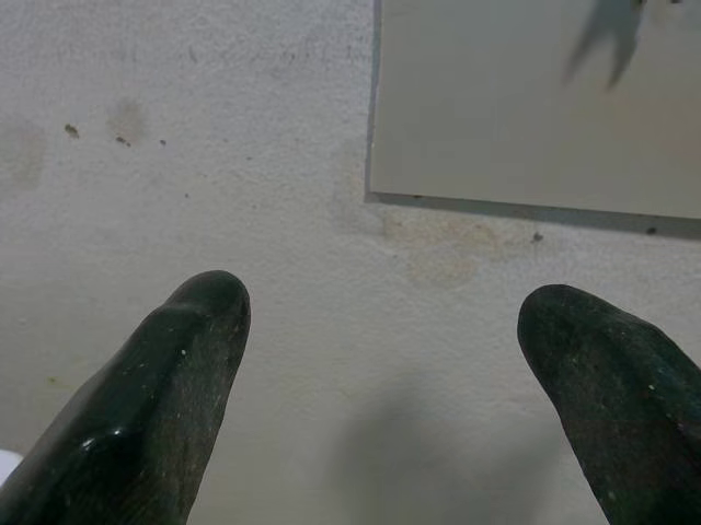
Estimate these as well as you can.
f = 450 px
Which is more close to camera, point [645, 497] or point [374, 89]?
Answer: point [645, 497]
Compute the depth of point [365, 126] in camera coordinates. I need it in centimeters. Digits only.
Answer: 22.2
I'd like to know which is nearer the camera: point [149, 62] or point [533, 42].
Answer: point [533, 42]
